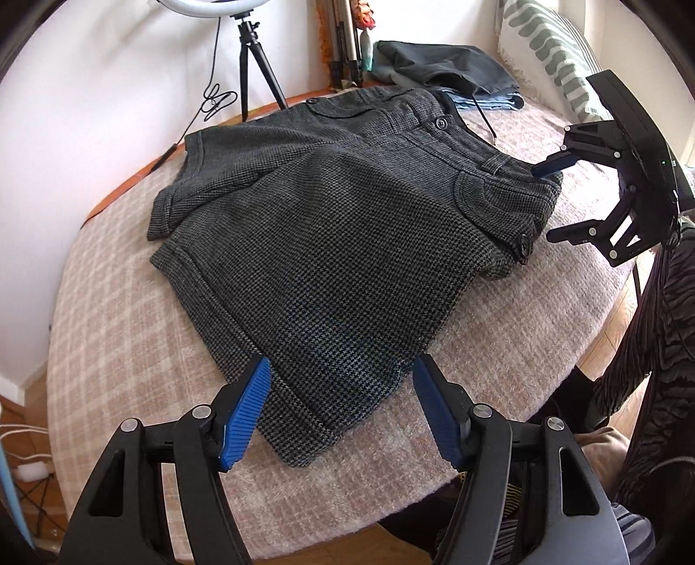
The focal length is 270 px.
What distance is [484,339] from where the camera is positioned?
0.152 meters

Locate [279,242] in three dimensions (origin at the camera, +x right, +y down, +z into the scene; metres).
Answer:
(-0.046, -0.033, 0.188)

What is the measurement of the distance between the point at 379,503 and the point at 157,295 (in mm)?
237

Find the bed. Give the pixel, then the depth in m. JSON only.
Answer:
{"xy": [130, 304], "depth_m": 0.199}

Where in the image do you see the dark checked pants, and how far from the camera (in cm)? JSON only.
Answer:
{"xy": [347, 243], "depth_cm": 17.1}

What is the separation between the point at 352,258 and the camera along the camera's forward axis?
0.541 ft

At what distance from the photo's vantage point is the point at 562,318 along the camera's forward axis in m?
0.151

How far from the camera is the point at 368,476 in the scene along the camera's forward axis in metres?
0.119

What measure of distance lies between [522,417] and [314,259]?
16.6 cm

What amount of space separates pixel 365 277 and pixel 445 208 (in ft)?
0.213

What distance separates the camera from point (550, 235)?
0.168 meters

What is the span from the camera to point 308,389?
0.134 meters

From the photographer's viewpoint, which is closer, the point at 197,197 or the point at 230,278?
the point at 230,278

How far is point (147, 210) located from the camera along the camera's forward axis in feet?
0.926

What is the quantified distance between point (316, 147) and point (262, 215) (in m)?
0.096

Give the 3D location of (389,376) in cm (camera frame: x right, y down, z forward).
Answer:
(2.4, 4.4, 12.8)

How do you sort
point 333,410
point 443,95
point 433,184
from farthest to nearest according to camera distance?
point 443,95, point 433,184, point 333,410

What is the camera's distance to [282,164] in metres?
0.228

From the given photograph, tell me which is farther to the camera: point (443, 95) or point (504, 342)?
point (443, 95)
